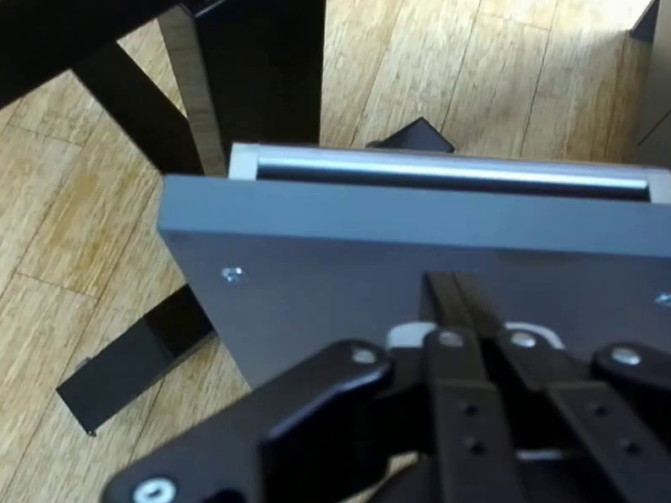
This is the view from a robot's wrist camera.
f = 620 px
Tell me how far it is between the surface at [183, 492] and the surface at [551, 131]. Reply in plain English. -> They're about 106 centimetres apart.
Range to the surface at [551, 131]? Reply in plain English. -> The depth is 105 centimetres.
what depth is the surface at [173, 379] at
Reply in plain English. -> Roughly 87 centimetres.
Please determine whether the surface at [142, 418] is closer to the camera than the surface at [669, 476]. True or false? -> false
